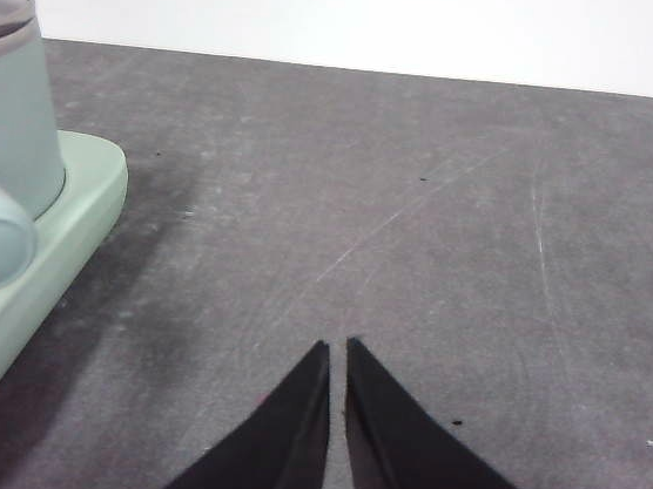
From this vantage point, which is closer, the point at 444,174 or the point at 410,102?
the point at 444,174

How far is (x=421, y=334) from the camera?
29.5 centimetres

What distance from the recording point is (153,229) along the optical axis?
1.168ft

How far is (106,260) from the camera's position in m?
0.326

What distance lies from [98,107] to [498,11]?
470 mm

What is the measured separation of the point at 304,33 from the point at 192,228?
1.315ft

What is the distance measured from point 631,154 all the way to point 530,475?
0.416 m

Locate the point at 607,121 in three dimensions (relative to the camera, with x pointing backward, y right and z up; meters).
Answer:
(-0.602, 0.323, 0.142)

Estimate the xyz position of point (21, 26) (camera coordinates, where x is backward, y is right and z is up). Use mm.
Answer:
(-231, -132, 95)

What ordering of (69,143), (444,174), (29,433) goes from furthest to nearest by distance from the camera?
(444,174) > (69,143) > (29,433)

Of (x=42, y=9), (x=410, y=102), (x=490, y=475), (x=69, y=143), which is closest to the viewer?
(x=490, y=475)

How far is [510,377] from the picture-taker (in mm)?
275

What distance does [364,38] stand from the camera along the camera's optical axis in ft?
2.170

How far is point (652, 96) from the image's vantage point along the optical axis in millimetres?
680

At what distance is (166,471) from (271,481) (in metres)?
0.172

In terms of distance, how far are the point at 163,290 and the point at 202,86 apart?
1.132 feet

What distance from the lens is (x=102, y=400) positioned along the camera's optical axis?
0.245m

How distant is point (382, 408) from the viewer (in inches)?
3.49

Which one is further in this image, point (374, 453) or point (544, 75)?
point (544, 75)

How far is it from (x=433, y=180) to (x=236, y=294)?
0.216 metres

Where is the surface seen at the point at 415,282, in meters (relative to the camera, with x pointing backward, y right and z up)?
(-0.333, 0.056, -0.024)

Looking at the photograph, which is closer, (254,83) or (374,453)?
(374,453)

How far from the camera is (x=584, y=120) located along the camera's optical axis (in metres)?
0.599
